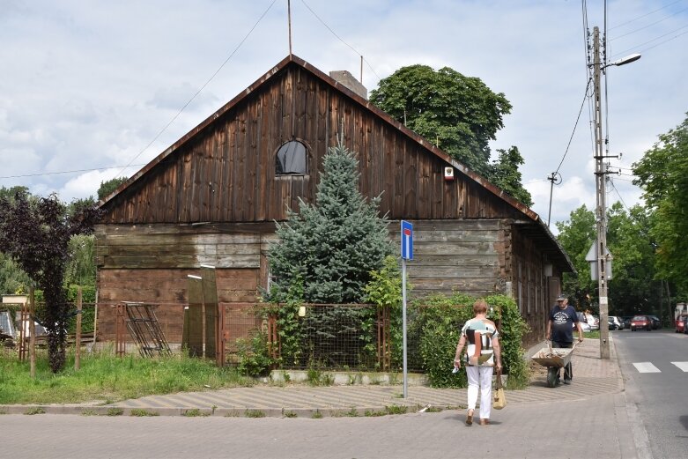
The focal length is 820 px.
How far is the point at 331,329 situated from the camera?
15383 millimetres

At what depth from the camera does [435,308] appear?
581 inches

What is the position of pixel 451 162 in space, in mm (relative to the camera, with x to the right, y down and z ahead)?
(2572, -1602, 19516)

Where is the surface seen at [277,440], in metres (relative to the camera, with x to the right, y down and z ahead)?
(-0.78, 2.47, 9.55)

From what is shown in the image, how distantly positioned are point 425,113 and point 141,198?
2037 cm

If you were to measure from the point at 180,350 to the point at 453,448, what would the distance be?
10.7 meters

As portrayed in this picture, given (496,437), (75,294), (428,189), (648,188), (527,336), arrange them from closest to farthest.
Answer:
(496,437), (428,189), (527,336), (75,294), (648,188)

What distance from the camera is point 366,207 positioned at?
1672 cm

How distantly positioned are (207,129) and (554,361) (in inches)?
429

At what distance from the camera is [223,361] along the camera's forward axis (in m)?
16.0

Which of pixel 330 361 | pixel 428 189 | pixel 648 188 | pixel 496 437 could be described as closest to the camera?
pixel 496 437

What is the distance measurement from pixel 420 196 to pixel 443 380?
642cm

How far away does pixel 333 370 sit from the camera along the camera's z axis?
15289mm

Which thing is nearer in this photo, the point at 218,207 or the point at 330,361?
the point at 330,361

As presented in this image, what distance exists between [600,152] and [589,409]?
14.8 metres

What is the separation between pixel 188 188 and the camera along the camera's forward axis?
2114cm

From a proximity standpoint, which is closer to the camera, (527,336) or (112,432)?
(112,432)

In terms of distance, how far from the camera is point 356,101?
20.3 meters

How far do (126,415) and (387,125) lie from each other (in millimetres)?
10647

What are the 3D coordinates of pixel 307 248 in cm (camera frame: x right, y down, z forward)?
(-71, 38, 1595)

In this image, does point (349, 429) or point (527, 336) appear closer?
point (349, 429)

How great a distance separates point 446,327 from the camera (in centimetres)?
1458

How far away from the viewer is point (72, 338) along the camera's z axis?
1991 cm
